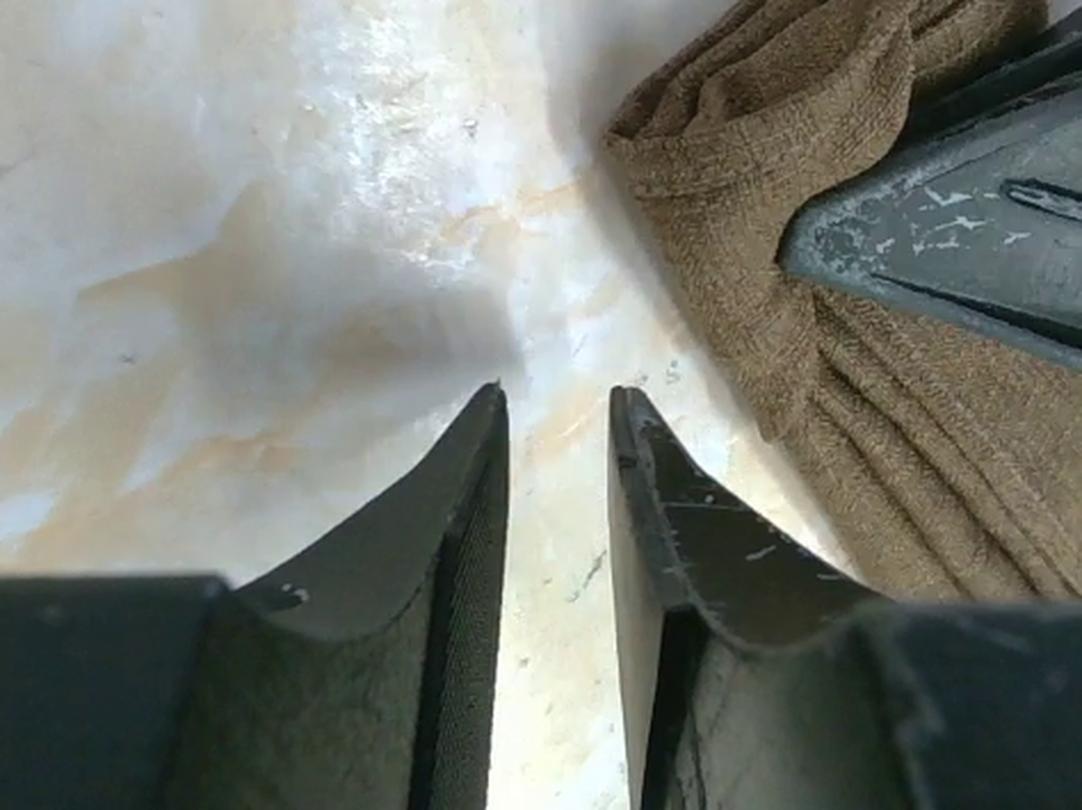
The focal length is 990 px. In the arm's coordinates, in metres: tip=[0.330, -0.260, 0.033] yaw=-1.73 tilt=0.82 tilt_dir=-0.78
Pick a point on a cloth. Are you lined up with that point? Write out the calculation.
Cloth: at (1003, 480)
Where the gripper would land if lowered straight down: (510, 385)
Offset right in the image ~ 0.109 m
Offset up in the image ~ -0.035 m
Image right, in the arm's axes = (cos(yaw), sin(yaw)) = (cos(-1.73), sin(-1.73)) = (-0.159, -0.987)
Image up, in the arm's axes = (-sin(yaw), cos(yaw)) = (0.987, -0.159)
Move = offset right * image right + offset up * image up = 0.109 * (-0.159, -0.987) + (-0.035) * (0.987, -0.159) = (-0.052, -0.102) m
Goal = tip + move = (0.330, -0.260) + (-0.052, -0.102) = (0.278, -0.362) m
Distance to move = sqrt((-0.052)**2 + (-0.102)**2) = 0.114 m
Lined up (within 0.02 m)? 0.114 >= 0.02, so no
